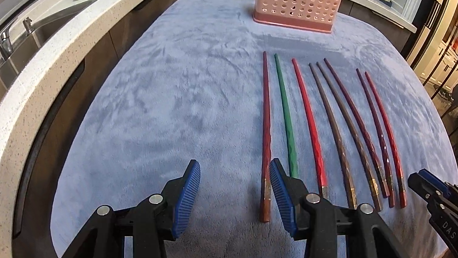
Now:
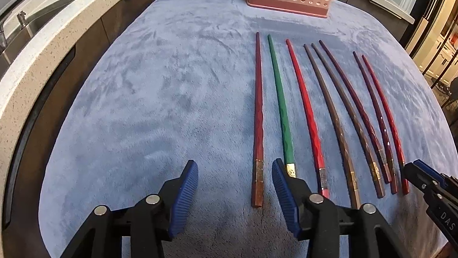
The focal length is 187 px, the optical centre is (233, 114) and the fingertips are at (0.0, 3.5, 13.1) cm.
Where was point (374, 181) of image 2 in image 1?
[373, 196]
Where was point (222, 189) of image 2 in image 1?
[233, 206]
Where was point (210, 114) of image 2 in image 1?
[221, 135]
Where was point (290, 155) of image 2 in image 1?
[295, 173]
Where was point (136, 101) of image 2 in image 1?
[148, 121]
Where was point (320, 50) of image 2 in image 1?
[325, 68]
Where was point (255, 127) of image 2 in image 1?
[263, 148]
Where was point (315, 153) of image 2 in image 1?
[318, 172]
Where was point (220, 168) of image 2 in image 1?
[231, 187]
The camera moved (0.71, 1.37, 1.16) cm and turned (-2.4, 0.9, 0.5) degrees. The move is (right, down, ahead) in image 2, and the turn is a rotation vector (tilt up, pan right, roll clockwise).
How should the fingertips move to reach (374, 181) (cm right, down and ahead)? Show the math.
In image 1: (373, 196)
Lens distortion: too large to triangulate
Estimated depth ≈ 14.1 cm
Right of the camera ≈ 14.3 cm
Down from the camera ≈ 6.9 cm
Offset = (right, down, depth) - fingertips = (14.3, 6.9, 14.1) - (0.0, 3.5, 13.1) = (14.3, 3.4, 1.0) cm
Between the fingers? no
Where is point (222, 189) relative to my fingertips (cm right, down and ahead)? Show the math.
In image 1: (233, 206)
Lens distortion: small
Without the rotation = (233, 206) rotated by (2.4, -0.9, -0.5) degrees = (231, 196)
Shift in x = 231 - 222 = 9 px, too small to triangulate
Estimated depth ≈ 13.9 cm
Right of the camera ≈ -0.9 cm
Down from the camera ≈ 6.0 cm
Offset = (right, down, depth) - fingertips = (-0.9, 6.0, 13.9) - (0.0, 3.5, 13.1) = (-0.9, 2.5, 0.8) cm
Between the fingers? no
